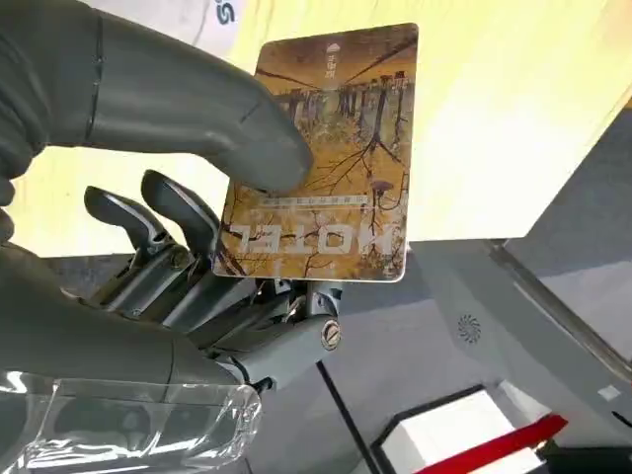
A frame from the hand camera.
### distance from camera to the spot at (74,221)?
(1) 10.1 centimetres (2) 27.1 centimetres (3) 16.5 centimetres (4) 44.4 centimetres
2

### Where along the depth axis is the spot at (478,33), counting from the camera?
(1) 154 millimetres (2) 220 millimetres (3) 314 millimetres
3

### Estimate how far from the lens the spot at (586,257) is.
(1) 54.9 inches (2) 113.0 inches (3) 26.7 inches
2

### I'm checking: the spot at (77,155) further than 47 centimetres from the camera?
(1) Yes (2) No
2

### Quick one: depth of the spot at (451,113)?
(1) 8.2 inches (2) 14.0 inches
2

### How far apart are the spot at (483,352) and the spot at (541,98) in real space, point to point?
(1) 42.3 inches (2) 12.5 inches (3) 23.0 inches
1

